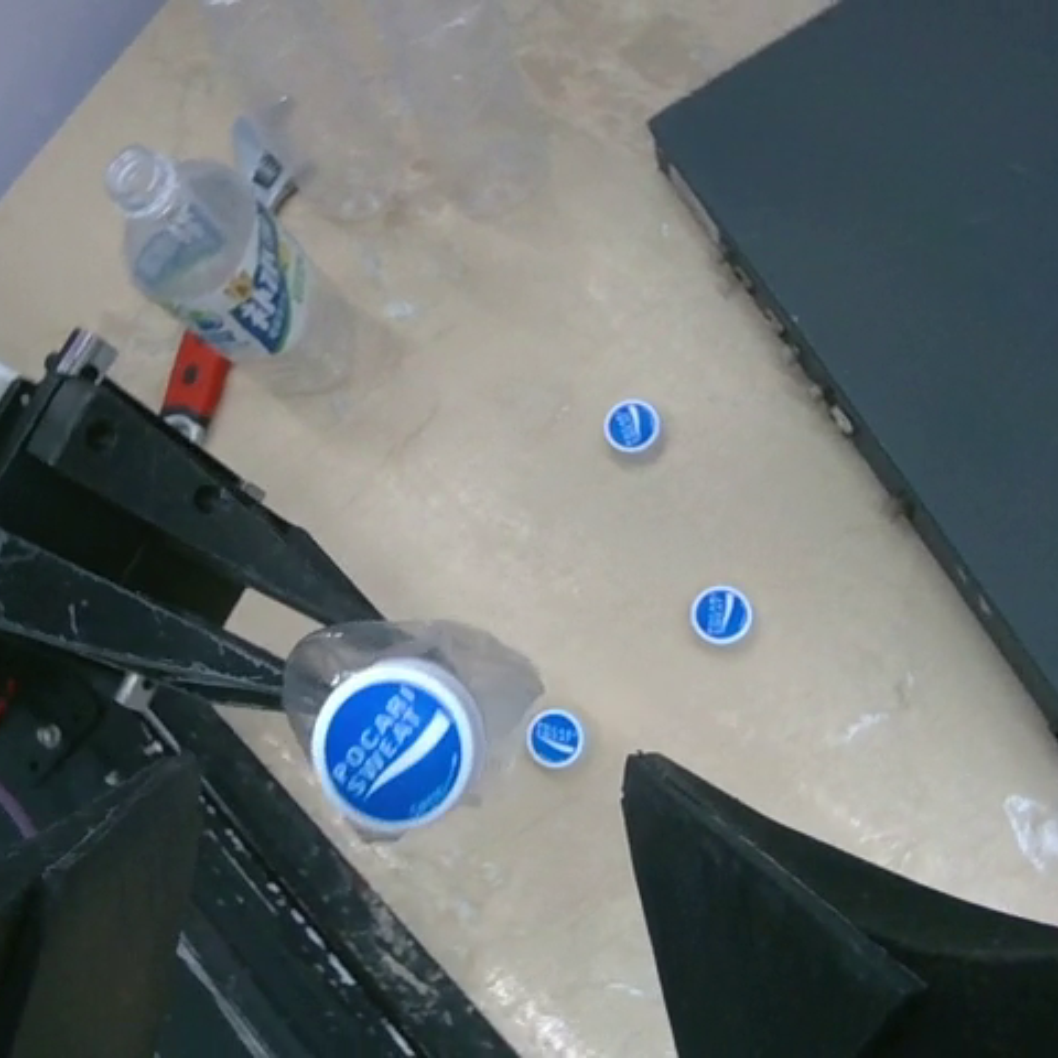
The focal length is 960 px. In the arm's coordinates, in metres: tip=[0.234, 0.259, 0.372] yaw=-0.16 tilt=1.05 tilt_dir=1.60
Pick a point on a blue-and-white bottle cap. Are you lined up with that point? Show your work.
Blue-and-white bottle cap: at (400, 721)
Where the gripper would land, going straight down: (447, 780)
Error right in the picture ≈ -0.009 m
Error up in the picture ≈ 0.010 m
Picture right, in the arm's axes = (cos(yaw), sin(yaw)) = (cos(-0.16), sin(-0.16)) = (0.987, -0.159)
Picture up, in the arm's axes = (-sin(yaw), cos(yaw)) = (0.159, 0.987)
Move = error right × picture right + error up × picture up = -0.009 × (0.987, -0.159) + 0.010 × (0.159, 0.987) = (-0.007, 0.011) m
Goal = tip + move = (0.234, 0.259) + (-0.007, 0.011) = (0.227, 0.270) m
Length of the move = √((-0.007)² + 0.011²) = 0.013 m
Lined up (within 0.02 m)? 0.013 < 0.02, so yes
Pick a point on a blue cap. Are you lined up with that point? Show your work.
Blue cap: at (556, 728)
Where the gripper would land, going straight down: (447, 780)
Error right in the picture ≈ -0.039 m, after correcting for the viewing angle (in raw pixels, the point is right of the landing spot)
Error up in the picture ≈ 0.037 m
Picture right, in the arm's axes = (cos(yaw), sin(yaw)) = (cos(-0.16), sin(-0.16)) = (0.987, -0.159)
Picture up, in the arm's axes = (-sin(yaw), cos(yaw)) = (0.159, 0.987)
Move = error right × picture right + error up × picture up = -0.039 × (0.987, -0.159) + 0.037 × (0.159, 0.987) = (-0.033, 0.043) m
Goal = tip + move = (0.234, 0.259) + (-0.033, 0.043) = (0.201, 0.302) m
Length of the move = √((-0.033)² + 0.043²) = 0.054 m
Lined up (within 0.02 m)? 0.054 ≥ 0.02, so no
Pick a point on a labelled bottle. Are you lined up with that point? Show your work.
Labelled bottle: at (219, 265)
Where the gripper would land, going straight down: (447, 780)
Error right in the picture ≈ -0.164 m
Error up in the picture ≈ 0.246 m
Picture right, in the arm's axes = (cos(yaw), sin(yaw)) = (cos(-0.16), sin(-0.16)) = (0.987, -0.159)
Picture up, in the arm's axes = (-sin(yaw), cos(yaw)) = (0.159, 0.987)
Move = error right × picture right + error up × picture up = -0.164 × (0.987, -0.159) + 0.246 × (0.159, 0.987) = (-0.123, 0.269) m
Goal = tip + move = (0.234, 0.259) + (-0.123, 0.269) = (0.111, 0.528) m
Length of the move = √((-0.123)² + 0.269²) = 0.296 m
Lined up (within 0.02 m)? 0.296 ≥ 0.02, so no
